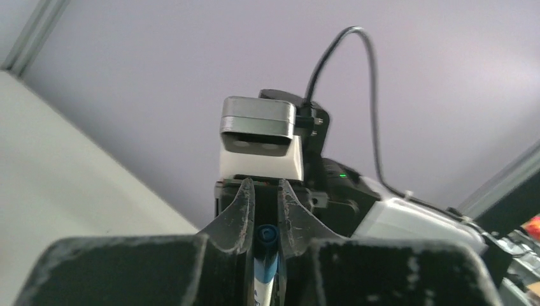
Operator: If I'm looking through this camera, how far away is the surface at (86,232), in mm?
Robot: 441 millimeters
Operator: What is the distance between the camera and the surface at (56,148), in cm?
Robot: 52.3 centimeters
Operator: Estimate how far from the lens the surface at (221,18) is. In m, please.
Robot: 0.610 meters
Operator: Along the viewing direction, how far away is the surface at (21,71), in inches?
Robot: 25.4 inches
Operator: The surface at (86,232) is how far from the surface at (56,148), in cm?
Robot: 19.7 centimeters
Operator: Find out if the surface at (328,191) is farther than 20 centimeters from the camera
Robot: yes
